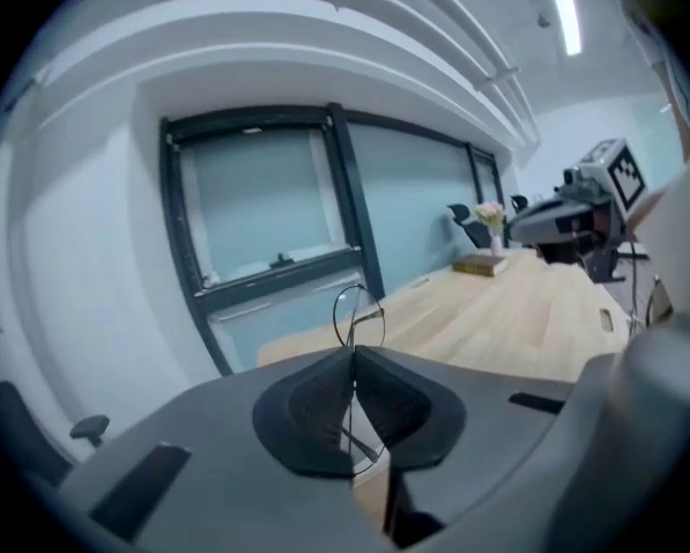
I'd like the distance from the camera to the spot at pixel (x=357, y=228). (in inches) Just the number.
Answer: 35
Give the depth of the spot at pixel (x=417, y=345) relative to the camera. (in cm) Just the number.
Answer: 38
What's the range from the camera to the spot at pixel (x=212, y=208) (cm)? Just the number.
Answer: 66
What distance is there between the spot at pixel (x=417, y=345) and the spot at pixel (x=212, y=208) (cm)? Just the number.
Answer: 96
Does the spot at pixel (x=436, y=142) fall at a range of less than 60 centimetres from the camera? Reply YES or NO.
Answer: NO
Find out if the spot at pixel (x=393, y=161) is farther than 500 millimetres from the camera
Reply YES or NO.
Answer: YES
